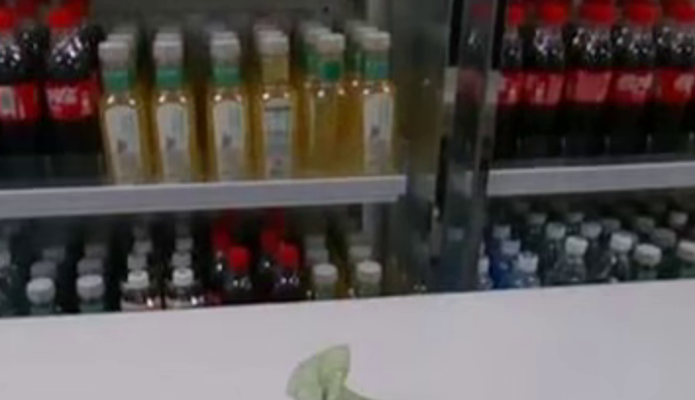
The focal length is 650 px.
From the look of it, the point at (234,55) is 90.5 cm from the camera.
From where the picture was taken, the point at (46,297) is about 91.2 cm away.
The point at (460,195) sits 89.4 cm from the camera.
The point at (146,257) and the point at (470,279) are 50.3 cm apart.
